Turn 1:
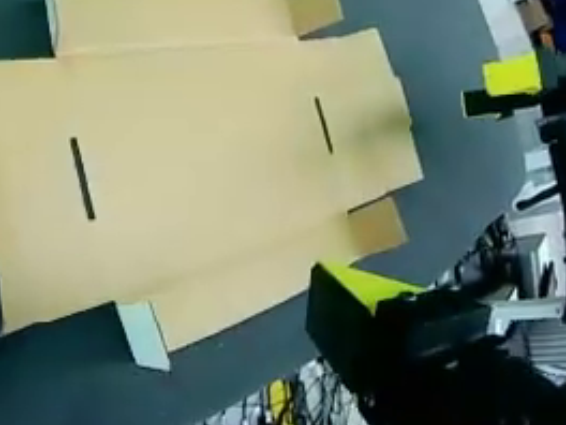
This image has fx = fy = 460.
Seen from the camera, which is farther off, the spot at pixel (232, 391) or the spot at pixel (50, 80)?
The spot at pixel (232, 391) is farther.
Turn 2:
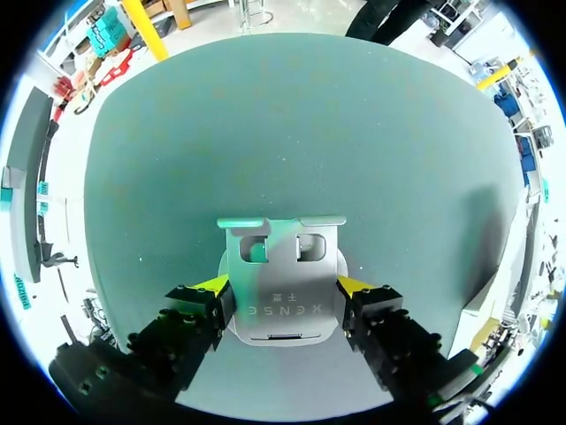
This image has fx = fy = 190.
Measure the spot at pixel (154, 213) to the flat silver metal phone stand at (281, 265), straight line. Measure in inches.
They're about 5.1 in apart.
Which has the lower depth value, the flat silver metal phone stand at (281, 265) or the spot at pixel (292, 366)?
Closer: the flat silver metal phone stand at (281, 265)
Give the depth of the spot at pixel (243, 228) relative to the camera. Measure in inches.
Around 3.7 in.
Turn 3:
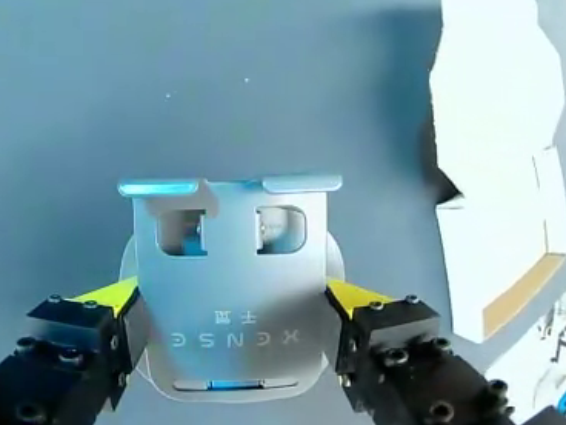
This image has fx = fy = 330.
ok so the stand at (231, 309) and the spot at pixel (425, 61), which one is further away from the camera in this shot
The spot at pixel (425, 61) is the more distant one.
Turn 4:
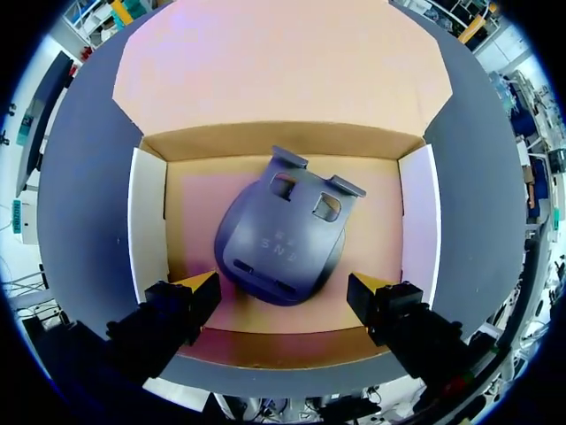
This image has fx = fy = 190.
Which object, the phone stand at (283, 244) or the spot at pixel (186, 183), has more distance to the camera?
The spot at pixel (186, 183) sits farther back.
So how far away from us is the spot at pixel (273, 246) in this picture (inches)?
Depth: 4.0 in.
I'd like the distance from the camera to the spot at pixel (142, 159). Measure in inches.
About 3.8 in.
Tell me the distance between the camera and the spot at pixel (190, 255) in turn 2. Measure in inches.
5.6 in from the camera.
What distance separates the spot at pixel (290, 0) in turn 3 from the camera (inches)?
Roughly 9.3 in from the viewpoint.
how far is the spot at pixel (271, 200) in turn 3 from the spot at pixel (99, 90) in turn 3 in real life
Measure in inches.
Looks like 7.7 in.
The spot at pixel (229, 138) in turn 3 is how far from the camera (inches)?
It's roughly 9.1 in from the lens.
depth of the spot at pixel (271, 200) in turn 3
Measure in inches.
About 3.7 in from the camera.
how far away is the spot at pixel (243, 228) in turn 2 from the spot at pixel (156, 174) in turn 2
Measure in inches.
I get 4.7 in.
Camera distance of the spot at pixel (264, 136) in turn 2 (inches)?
Somewhere near 6.0 in.
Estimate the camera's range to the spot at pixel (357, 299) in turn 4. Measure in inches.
About 3.3 in.
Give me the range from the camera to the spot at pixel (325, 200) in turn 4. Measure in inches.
It's roughly 4.3 in from the lens.
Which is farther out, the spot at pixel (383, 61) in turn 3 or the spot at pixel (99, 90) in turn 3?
The spot at pixel (383, 61) in turn 3 sits farther back.
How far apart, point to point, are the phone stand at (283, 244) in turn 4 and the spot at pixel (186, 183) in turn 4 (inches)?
I'd say 3.3 in.
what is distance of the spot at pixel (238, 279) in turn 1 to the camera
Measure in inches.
Estimated at 11.1 in.
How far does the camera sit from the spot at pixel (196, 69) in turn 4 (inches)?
It's 3.0 in away.
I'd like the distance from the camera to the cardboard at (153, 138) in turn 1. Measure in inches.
9.8 in or so.
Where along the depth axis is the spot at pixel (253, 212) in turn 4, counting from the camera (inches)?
The depth is 4.0 in.
